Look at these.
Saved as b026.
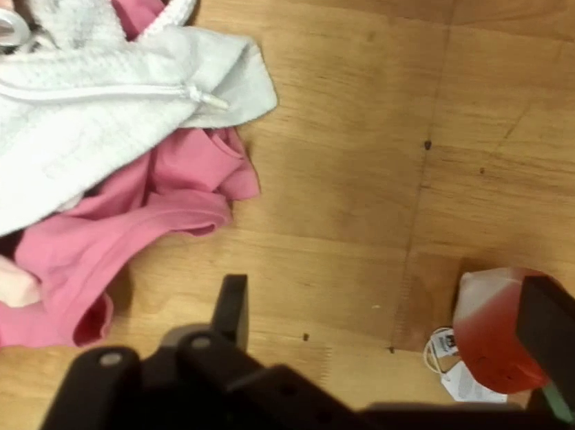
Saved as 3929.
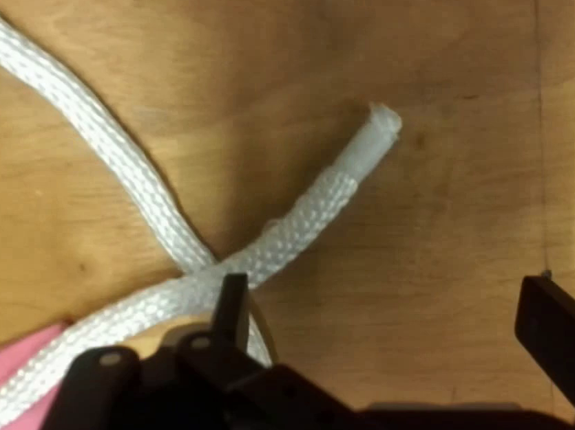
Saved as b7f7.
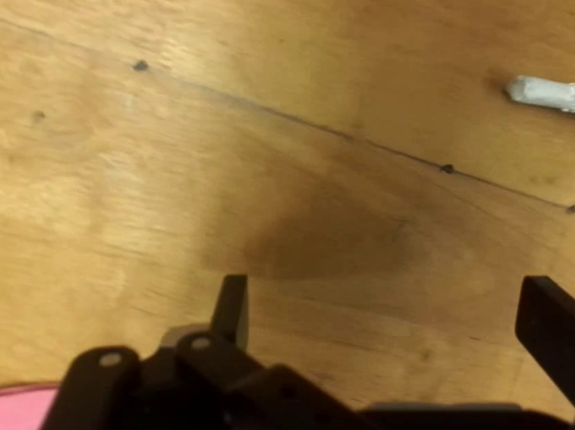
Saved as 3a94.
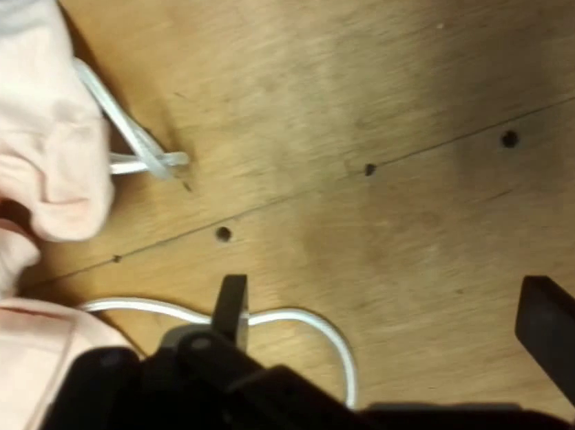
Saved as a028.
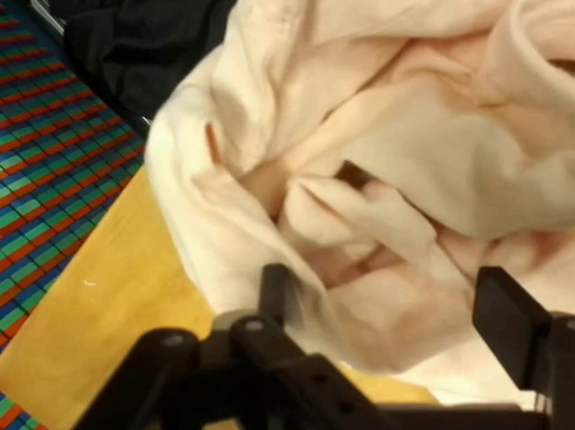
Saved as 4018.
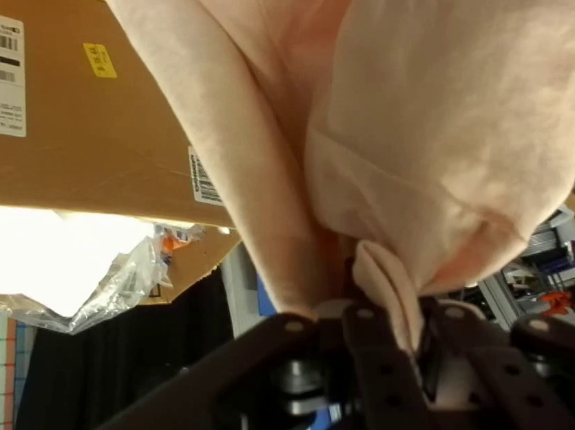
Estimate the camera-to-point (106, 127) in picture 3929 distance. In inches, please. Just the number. 7.4
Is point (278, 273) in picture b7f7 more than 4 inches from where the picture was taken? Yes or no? yes
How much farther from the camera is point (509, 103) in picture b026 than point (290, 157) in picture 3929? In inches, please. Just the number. 5.6
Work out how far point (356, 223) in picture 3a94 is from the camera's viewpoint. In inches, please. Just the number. 10.7
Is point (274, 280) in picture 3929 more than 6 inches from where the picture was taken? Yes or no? yes
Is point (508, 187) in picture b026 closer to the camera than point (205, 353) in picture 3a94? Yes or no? no
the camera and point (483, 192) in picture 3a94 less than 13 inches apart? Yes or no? yes
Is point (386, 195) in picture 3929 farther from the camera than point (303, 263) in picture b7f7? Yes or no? no
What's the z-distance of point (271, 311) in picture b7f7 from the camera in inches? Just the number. 9.2
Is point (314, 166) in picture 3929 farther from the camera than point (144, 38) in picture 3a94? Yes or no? no
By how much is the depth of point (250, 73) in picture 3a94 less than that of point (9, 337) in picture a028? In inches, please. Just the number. 16.3
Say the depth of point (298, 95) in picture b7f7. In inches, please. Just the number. 8.9
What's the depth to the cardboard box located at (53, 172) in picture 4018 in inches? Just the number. 19.0
